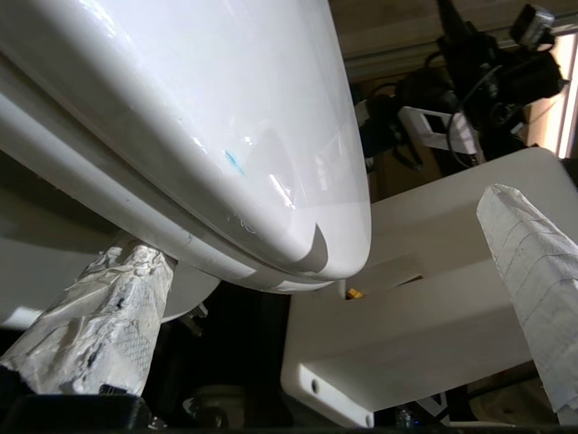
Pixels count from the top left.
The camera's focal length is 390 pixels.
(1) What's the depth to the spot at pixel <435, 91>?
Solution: ~54.1 cm.
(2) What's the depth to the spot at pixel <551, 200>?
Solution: ~28.0 cm.
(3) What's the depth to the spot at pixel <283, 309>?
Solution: ~36.2 cm.
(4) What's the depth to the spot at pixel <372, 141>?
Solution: ~61.3 cm.
